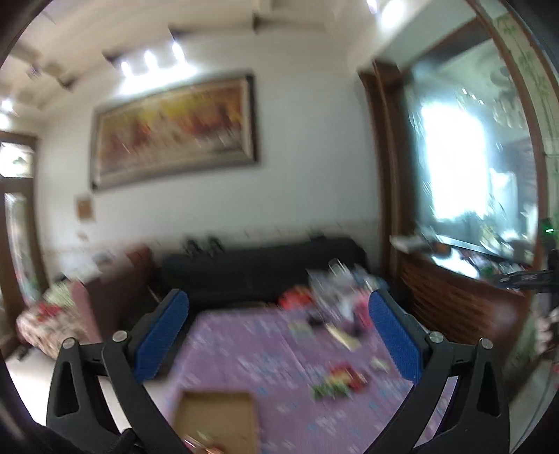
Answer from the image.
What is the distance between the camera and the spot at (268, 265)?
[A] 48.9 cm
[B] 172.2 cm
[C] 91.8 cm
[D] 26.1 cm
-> B
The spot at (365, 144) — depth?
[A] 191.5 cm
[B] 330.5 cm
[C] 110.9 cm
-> A
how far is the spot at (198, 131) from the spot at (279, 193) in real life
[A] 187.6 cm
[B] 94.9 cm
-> B
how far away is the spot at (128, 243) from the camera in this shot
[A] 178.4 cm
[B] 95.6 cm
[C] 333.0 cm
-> A
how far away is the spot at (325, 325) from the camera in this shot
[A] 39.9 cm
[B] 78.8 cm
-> B
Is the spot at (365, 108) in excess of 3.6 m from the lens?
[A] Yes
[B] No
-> B
